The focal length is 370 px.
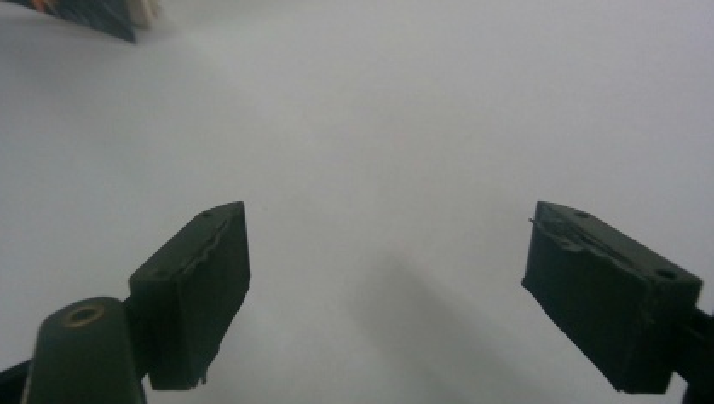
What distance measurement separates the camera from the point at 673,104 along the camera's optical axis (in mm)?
180

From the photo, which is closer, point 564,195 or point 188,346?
point 188,346

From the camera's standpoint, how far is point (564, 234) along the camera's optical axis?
0.083m

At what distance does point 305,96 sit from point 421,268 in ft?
0.356

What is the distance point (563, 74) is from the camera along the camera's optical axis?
194 millimetres

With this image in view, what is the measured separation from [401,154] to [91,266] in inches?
5.52

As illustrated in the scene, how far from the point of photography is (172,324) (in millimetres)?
65

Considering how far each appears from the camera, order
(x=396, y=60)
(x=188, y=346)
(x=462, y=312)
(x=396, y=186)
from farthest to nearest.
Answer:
(x=396, y=60)
(x=396, y=186)
(x=462, y=312)
(x=188, y=346)

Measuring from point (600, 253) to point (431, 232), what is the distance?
0.264 ft

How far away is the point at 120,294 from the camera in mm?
143

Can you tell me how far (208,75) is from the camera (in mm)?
206

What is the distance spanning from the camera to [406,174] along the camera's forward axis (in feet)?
0.547

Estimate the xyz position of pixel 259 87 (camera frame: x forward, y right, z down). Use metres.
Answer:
(0.199, -0.052, -0.062)

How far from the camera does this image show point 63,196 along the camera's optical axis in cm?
16.8

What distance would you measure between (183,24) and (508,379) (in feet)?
0.848

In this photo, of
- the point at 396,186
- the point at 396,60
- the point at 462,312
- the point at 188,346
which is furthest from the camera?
the point at 396,60

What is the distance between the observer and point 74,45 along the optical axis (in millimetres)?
226

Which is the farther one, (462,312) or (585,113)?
(585,113)

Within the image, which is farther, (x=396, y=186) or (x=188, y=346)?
(x=396, y=186)

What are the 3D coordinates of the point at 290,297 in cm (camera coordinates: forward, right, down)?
(14.1, -2.5, 3.6)

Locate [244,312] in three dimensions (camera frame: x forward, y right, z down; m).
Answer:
(0.138, -0.042, 0.042)

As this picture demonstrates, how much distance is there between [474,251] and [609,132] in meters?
0.093

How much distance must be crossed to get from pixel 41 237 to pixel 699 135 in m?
0.298
